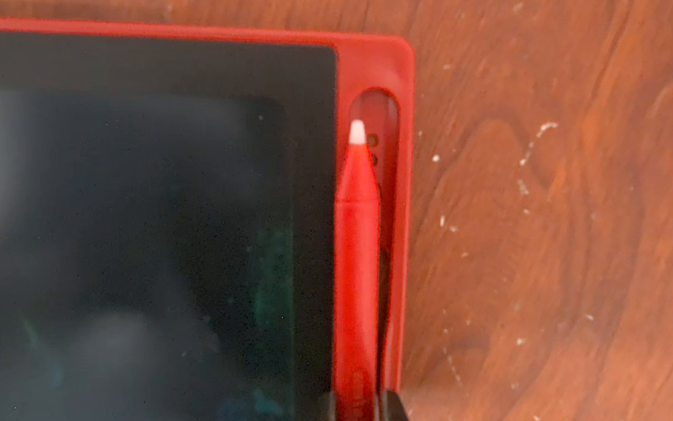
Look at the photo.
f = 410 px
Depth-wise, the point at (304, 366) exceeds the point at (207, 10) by 0.022 metres.
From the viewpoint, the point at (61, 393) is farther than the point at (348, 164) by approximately 0.021 metres.
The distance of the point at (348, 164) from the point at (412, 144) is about 0.014 metres.
